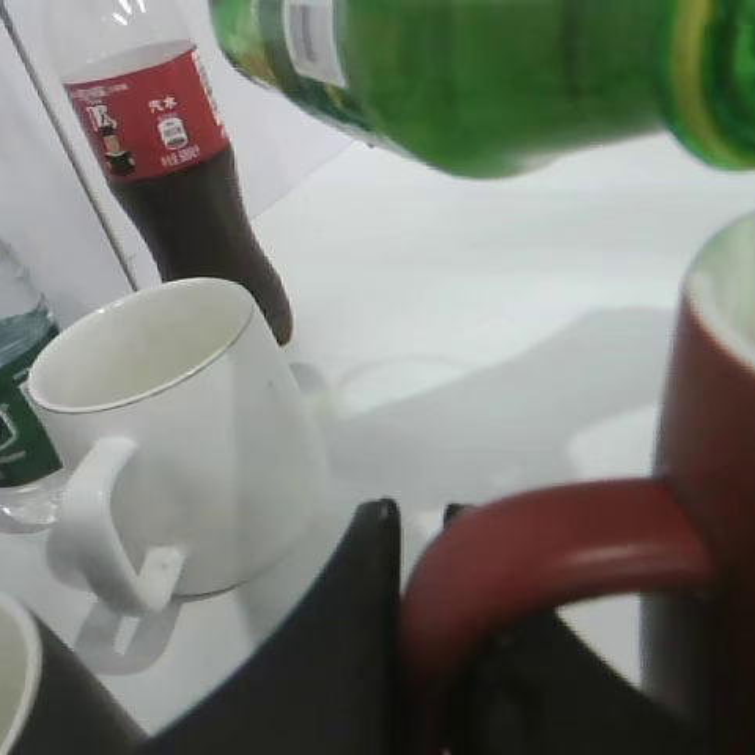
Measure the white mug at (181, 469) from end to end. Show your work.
Physical size ~ 11.9 cm
Opposite edges: (110, 303), (231, 585)
Apparent size = sqrt((231 - 110)**2 + (585 - 303)**2) = 307 px
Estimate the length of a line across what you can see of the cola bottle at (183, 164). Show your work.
Physical size ~ 5.7 cm
Opposite edges: (112, 191), (230, 148)
Apparent size = sqrt((230 - 112)**2 + (191 - 148)**2) = 126 px
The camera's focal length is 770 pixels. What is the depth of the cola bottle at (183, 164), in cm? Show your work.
Distance = focal length * physical size / apparent size = 770 * 5.7 / 126 = 34.8 cm
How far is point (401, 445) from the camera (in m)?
0.327
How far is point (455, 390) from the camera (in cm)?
35.2
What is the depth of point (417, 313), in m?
0.418
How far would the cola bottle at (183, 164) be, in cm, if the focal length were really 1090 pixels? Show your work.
Distance = focal length * physical size / apparent size = 1090 * 5.7 / 126 = 49.3 cm
